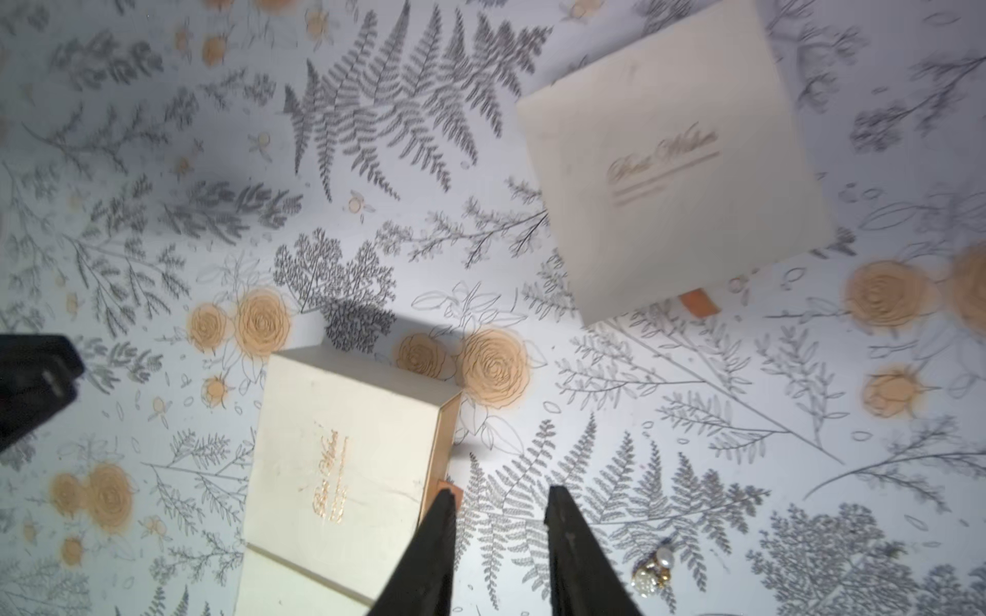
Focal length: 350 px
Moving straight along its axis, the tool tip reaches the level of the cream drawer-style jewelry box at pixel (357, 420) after 0.06 m.
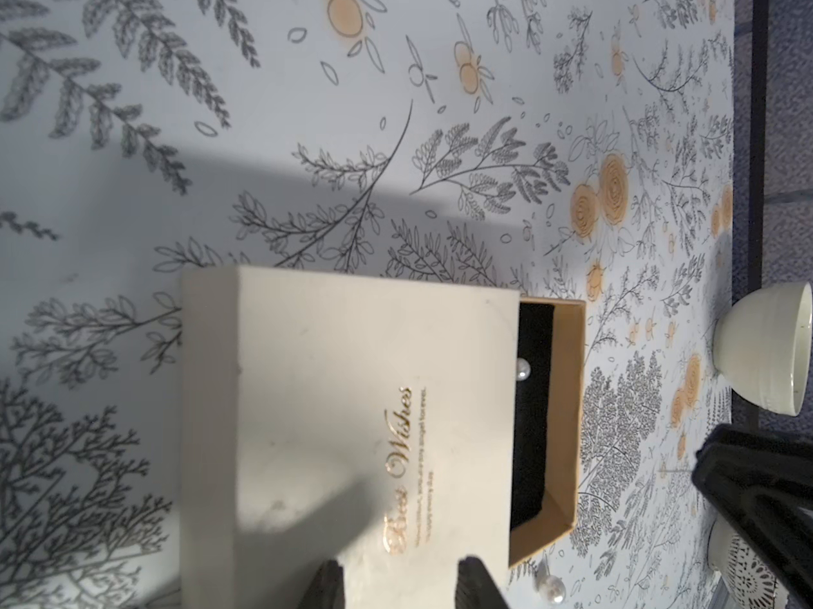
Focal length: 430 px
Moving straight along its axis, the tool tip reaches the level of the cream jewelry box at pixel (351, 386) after 0.02 m.
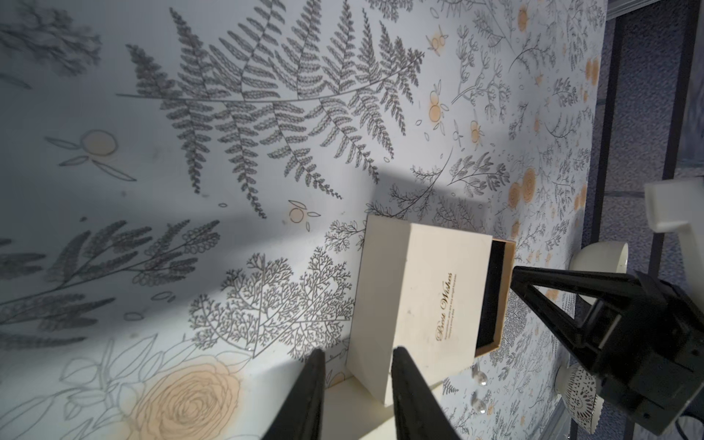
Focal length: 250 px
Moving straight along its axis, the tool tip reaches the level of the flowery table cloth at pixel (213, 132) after 0.04 m.
